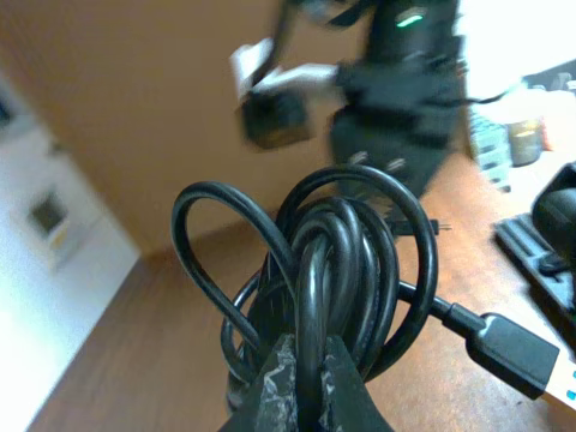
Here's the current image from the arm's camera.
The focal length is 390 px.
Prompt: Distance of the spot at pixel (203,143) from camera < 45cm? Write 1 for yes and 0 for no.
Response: 0

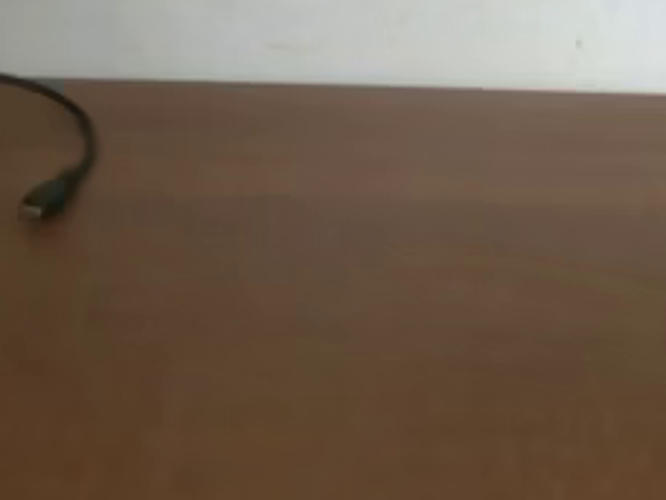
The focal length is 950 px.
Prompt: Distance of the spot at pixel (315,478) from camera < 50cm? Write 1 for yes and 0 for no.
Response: 1

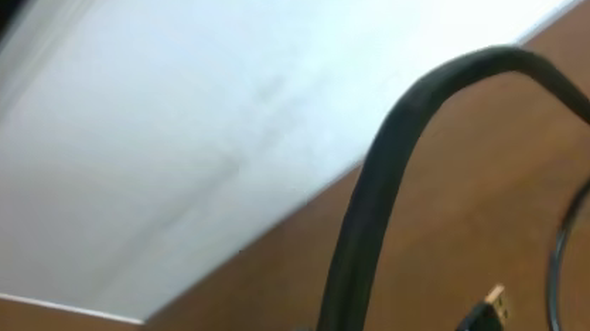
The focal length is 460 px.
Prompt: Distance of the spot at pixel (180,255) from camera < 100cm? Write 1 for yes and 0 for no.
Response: 1

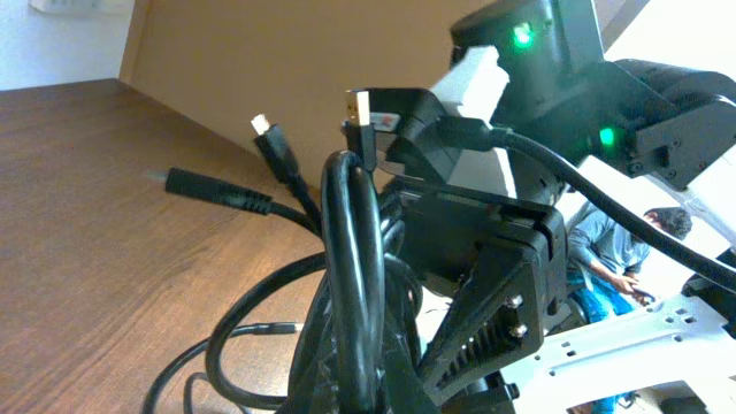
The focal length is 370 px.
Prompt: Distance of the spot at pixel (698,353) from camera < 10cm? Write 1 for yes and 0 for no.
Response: 0

